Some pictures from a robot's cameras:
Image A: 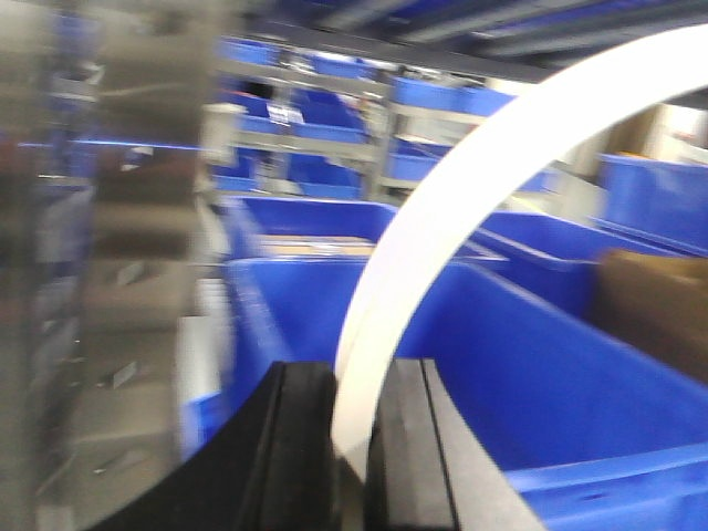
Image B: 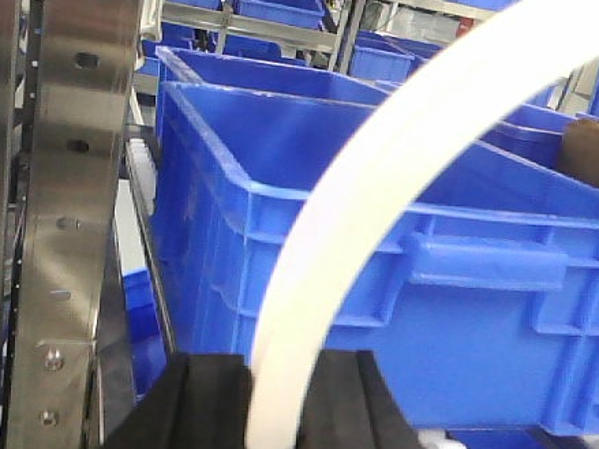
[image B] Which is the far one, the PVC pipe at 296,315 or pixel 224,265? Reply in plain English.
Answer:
Measured from the camera, the farther of the PVC pipe at 296,315 and pixel 224,265 is pixel 224,265.
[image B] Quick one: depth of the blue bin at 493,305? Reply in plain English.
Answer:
From the lens, the blue bin at 493,305 is about 465mm away.
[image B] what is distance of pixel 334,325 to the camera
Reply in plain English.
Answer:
Pixel 334,325 appears at a camera distance of 431mm.
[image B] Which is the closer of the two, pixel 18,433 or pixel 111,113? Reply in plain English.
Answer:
Of pixel 18,433 and pixel 111,113, the camera is closer to pixel 111,113.
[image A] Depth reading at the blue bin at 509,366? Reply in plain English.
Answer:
Relative to the camera, the blue bin at 509,366 sits at a depth of 645mm.
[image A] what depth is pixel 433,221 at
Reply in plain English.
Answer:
In camera coordinates, pixel 433,221 has a depth of 104mm.
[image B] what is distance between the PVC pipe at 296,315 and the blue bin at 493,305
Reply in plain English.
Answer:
The PVC pipe at 296,315 and the blue bin at 493,305 sit about 391mm from each other.
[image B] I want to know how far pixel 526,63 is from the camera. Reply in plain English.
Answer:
Looking through the camera, pixel 526,63 is about 93mm away.
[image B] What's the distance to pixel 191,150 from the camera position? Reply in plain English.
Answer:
Looking through the camera, pixel 191,150 is about 533mm away.
